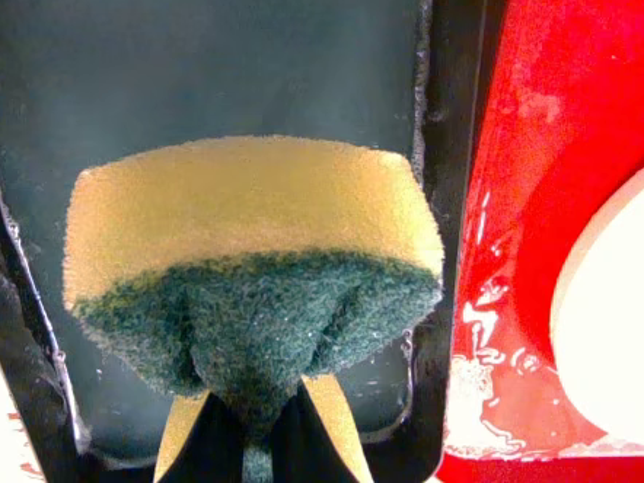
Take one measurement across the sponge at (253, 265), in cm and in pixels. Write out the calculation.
Physical size: about 4.2 cm
Edges: (253, 137), (253, 441)
Size in pixels = 441 - 137 = 304 px
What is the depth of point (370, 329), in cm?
7.2
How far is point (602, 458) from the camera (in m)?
0.29
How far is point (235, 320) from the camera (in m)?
0.06
